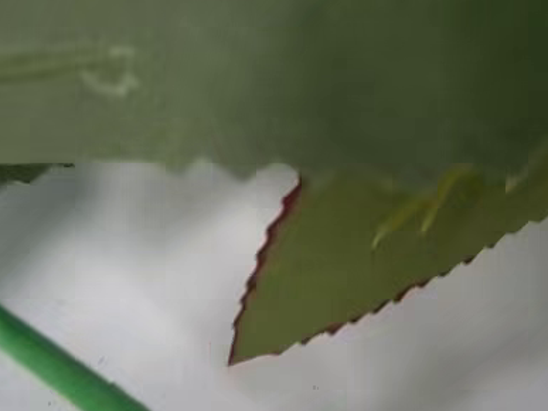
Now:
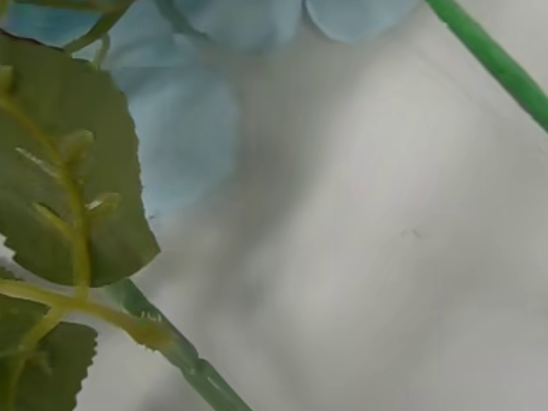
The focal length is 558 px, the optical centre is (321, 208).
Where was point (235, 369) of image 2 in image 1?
out of view
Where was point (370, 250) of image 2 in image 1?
out of view
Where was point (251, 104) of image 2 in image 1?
out of view
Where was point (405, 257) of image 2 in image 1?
out of view
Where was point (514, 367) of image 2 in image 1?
out of view
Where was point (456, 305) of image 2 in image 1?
out of view
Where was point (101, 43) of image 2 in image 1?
out of view
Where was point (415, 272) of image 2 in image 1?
out of view
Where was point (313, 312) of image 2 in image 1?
out of view
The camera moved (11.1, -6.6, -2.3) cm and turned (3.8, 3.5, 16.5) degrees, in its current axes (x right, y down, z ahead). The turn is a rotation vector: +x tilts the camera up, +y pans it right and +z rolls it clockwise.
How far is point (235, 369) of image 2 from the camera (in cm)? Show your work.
In image 1: out of view, so can't triangulate
Estimated depth ≈ 13.7 cm
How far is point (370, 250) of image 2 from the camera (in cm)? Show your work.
In image 1: out of view, so can't triangulate
Estimated depth ≈ 14.2 cm
